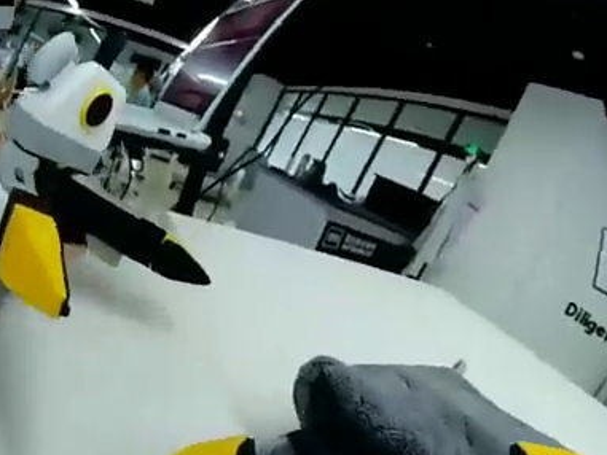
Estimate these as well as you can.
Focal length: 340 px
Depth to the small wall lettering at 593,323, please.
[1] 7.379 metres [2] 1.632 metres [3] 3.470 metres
[2]
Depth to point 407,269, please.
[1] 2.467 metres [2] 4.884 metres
[1]
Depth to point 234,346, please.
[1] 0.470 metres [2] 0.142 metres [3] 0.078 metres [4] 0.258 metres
[4]
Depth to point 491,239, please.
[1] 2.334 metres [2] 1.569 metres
[1]
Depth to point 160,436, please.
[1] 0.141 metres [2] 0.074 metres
[1]
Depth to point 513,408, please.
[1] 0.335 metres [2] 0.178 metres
[1]
